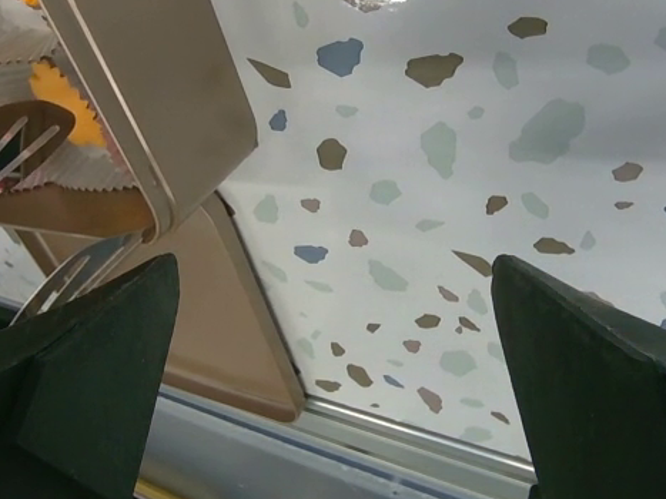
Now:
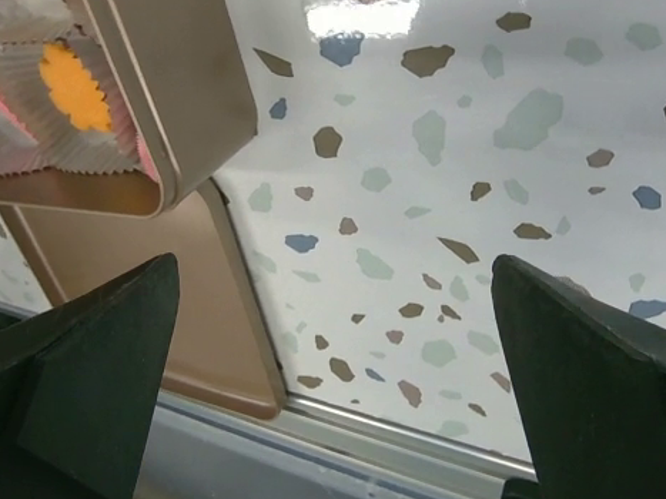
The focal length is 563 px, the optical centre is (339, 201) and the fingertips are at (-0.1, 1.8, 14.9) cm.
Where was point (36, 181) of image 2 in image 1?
[39, 197]
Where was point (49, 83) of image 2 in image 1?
[41, 98]
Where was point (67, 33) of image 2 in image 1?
[52, 51]
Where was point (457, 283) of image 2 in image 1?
[474, 295]
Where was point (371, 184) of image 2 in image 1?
[380, 197]
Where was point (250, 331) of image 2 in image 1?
[263, 337]
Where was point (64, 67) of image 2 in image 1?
[54, 84]
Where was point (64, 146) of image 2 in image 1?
[63, 161]
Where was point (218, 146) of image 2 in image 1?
[219, 159]
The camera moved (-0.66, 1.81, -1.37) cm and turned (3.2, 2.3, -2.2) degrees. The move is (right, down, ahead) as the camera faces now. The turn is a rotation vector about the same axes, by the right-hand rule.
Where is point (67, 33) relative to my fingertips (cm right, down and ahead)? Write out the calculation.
Same point in image 1: (52, 51)
Lens distortion: small
Without the rotation = (52, 51) rotated by (-3.2, -2.3, 2.2) degrees = (33, 70)
Disparity in y = 70 − 33 = 37 px
Pixels from centre = 70 − 201 = -131 px
Depth = (focal length × move down − pixels from centre × move ahead) ÷ disparity = (563 × 1.81 − (-131) × (-1.37)) ÷ 37 = (1019.03 − 179.47) ÷ 37 = 839.56 ÷ 37 = 22.7 cm
Right of the camera = (x − centre x) × depth ÷ focal length = (67 − 339) × 22.7 ÷ 563 = -11.0 cm
Down from the camera = (y − centre y) × depth ÷ focal length = (33 − 201) × 22.7 ÷ 563 = -6.8 cm
From the fingertips = (right, down, depth) − fingertips = (-11.0, -6.8, 22.7) − (-0.1, 1.8, 14.9) = (-10.9, -8.6, 7.8) cm
Between the fingers? no
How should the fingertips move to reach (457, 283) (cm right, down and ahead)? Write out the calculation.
Same point in image 1: (474, 295)
Lens distortion: small
Without the rotation = (474, 295) rotated by (-3.2, -2.3, 2.2) degrees = (447, 331)
Disparity in y = 331 − 283 = 48 px
Pixels from centre = 331 − 201 = 130 px
Depth = (focal length × move down − pixels from centre × move ahead) ÷ disparity = (563 × 1.81 − 130 × (-1.37)) ÷ 48 = (1019.03 − (-178.1)) ÷ 48 = 1197.13 ÷ 48 = 24.9 cm
Right of the camera = (x − centre x) × depth ÷ focal length = (457 − 339) × 24.9 ÷ 563 = 5.2 cm
Down from the camera = (y − centre y) × depth ÷ focal length = (283 − 201) × 24.9 ÷ 563 = 3.6 cm
From the fingertips = (right, down, depth) − fingertips = (5.2, 3.6, 24.9) − (-0.1, 1.8, 14.9) = (5.3, 1.8, 10.0) cm
Between the fingers? no
